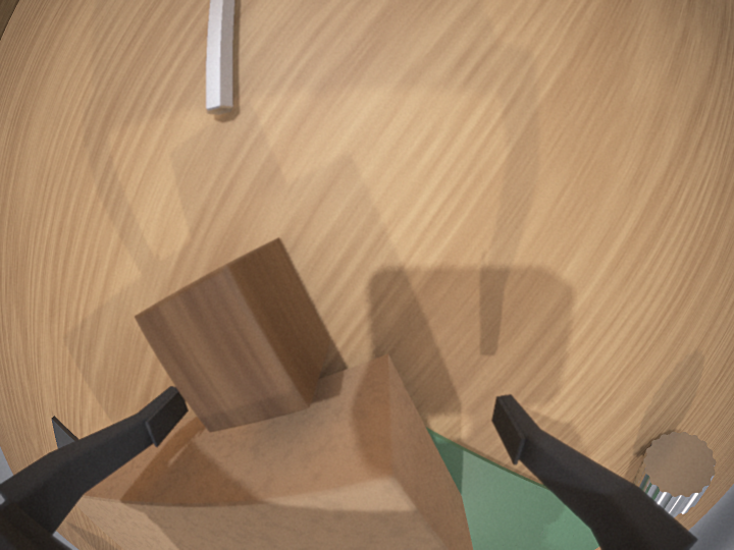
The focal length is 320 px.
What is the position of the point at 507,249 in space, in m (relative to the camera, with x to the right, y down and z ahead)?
(0.043, -0.008, 0.091)

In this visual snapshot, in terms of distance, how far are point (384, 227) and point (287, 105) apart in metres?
0.047

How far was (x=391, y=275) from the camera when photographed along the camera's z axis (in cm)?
9.5

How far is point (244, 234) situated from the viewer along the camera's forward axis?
93mm

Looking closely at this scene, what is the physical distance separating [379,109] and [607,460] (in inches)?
7.75

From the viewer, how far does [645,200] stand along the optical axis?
84 mm

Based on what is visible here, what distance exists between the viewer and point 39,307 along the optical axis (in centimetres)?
10.7

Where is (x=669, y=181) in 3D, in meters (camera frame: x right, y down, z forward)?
(0.117, -0.036, 0.081)

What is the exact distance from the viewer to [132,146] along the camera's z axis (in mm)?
86

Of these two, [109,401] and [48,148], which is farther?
[109,401]

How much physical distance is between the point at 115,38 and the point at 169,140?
0.203 feet

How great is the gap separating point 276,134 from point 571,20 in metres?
0.108

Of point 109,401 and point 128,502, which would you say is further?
point 109,401

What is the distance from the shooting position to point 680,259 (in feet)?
0.289

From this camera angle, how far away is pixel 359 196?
0.293 ft

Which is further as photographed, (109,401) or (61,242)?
(109,401)

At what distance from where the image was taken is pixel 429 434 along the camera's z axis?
0.353ft
